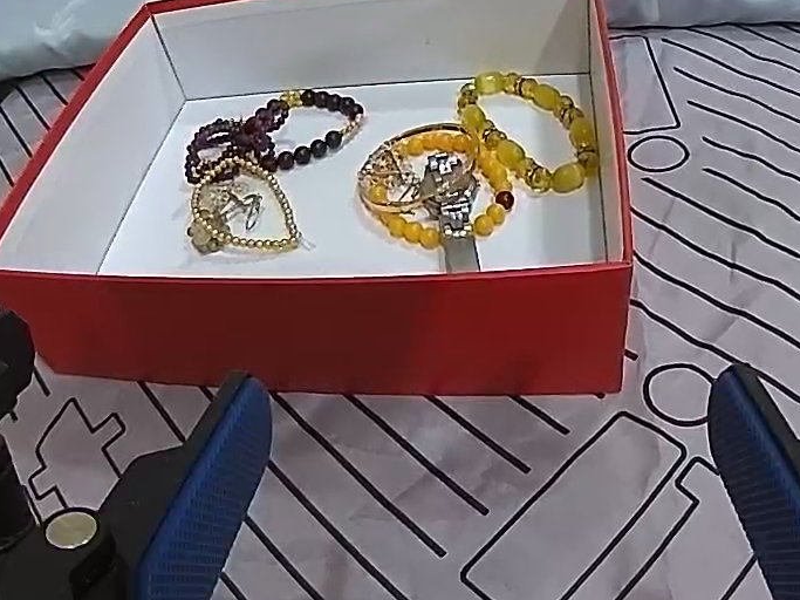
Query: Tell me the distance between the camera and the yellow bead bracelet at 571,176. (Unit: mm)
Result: Close to 296 millimetres.
